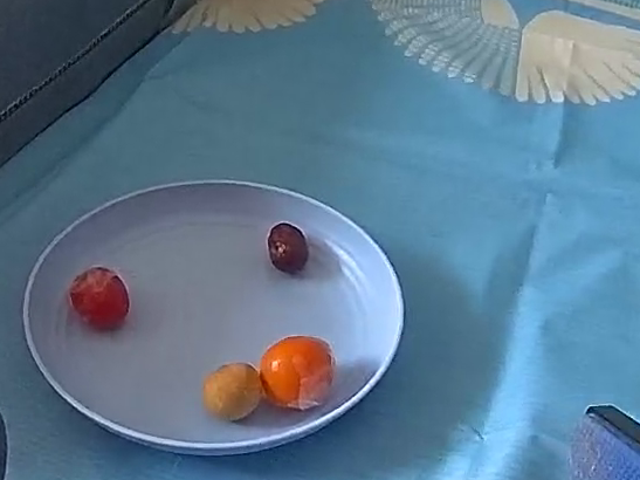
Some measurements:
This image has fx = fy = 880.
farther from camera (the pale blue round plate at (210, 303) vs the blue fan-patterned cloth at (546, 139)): The blue fan-patterned cloth.
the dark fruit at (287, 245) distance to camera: 0.494 meters.
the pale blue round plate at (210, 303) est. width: 0.197 meters.
